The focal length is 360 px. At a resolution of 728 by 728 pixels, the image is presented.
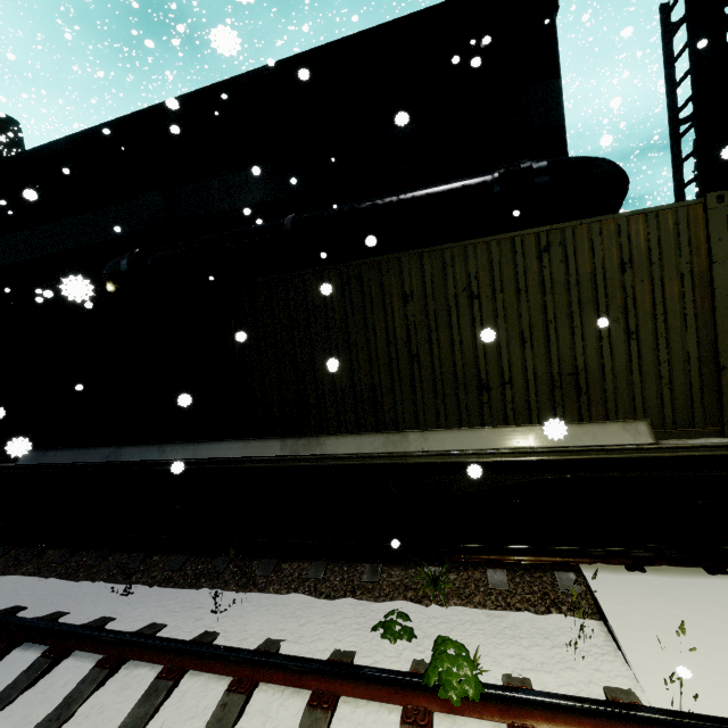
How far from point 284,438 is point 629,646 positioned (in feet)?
14.3

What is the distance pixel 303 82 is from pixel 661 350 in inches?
412

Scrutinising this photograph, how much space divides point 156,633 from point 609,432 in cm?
559

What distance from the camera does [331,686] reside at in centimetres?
306

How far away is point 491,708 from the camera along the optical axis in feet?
8.94

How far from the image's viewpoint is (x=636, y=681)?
292 centimetres

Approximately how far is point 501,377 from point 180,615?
192 inches

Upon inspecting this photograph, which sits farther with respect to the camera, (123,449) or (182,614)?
(123,449)

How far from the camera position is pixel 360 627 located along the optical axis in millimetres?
3891

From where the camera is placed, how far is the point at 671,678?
2.64 metres

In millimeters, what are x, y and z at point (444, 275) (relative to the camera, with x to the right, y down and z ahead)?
(1040, -1143, 4719)

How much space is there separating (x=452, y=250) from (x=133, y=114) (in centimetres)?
1215

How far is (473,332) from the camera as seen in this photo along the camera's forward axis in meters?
4.66

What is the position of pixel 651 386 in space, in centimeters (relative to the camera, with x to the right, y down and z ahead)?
(332, 26, 421)

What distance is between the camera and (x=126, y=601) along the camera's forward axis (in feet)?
15.8

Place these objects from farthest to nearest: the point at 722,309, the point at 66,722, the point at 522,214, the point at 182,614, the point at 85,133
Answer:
1. the point at 85,133
2. the point at 522,214
3. the point at 182,614
4. the point at 722,309
5. the point at 66,722

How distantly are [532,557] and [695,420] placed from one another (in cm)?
246

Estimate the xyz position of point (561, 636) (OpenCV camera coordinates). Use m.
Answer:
(1.90, 2.62, 3.51)

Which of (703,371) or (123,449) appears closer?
(703,371)

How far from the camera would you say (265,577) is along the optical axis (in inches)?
198

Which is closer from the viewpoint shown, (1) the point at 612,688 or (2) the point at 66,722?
(1) the point at 612,688

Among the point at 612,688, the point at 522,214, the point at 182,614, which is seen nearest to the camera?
the point at 612,688

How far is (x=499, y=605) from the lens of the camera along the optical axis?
4.04 meters
